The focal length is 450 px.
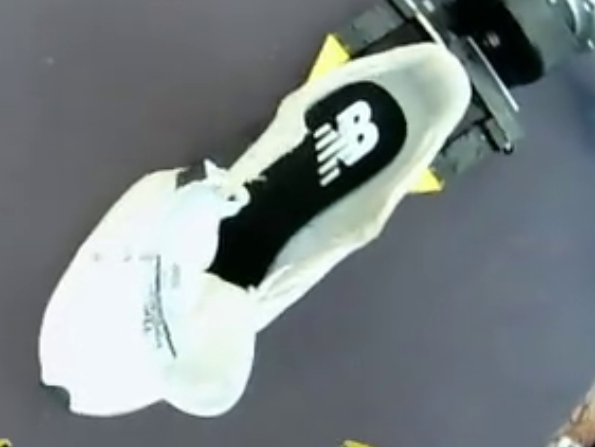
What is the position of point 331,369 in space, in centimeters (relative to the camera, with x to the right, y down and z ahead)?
(2.7, 10.3, 31.0)

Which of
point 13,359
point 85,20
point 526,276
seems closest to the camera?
point 13,359

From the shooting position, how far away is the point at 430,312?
341 millimetres

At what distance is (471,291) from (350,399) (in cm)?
13.5

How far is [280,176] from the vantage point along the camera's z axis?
26.8 centimetres

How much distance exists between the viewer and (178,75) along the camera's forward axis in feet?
0.944

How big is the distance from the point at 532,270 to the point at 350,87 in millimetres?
246

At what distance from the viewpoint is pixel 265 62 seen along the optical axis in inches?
12.14

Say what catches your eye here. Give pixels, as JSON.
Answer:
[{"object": "shoe", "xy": [225, 246]}]

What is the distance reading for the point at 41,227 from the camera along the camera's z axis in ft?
0.824

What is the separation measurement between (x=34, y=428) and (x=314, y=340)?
20.5 centimetres

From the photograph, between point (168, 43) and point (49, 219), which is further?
point (168, 43)

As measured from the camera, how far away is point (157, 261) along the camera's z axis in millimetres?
202

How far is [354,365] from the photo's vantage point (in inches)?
12.47

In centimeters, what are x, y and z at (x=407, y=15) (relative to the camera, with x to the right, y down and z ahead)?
(8.1, -13.9, 27.6)

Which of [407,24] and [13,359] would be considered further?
[407,24]

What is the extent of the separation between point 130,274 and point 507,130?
0.250m

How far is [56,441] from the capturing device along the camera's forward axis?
0.798 ft
